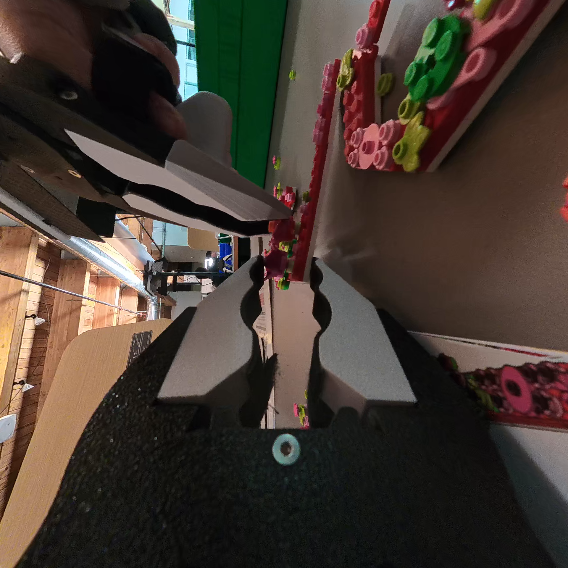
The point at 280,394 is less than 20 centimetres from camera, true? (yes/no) No.
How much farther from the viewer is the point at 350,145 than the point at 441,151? The point at 350,145 sits 4.4 centimetres further back.
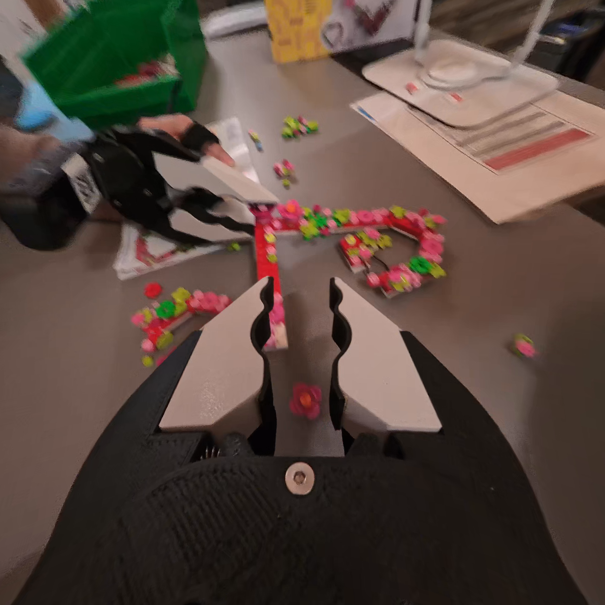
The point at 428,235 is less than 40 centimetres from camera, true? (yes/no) Yes.
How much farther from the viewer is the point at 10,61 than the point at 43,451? The point at 10,61 sits 202.8 centimetres further back.
